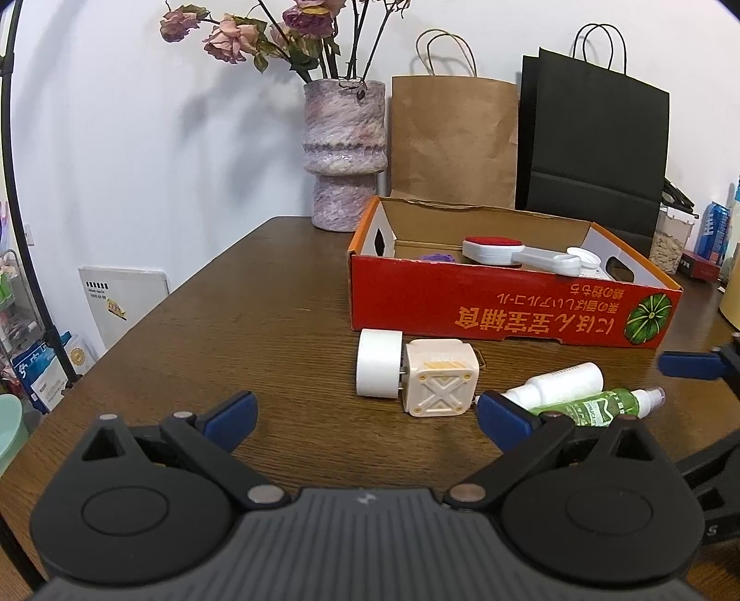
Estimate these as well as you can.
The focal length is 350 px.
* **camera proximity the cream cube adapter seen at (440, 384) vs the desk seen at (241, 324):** The cream cube adapter
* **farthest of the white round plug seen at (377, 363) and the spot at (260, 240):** The spot at (260, 240)
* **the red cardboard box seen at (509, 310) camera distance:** 268 millimetres
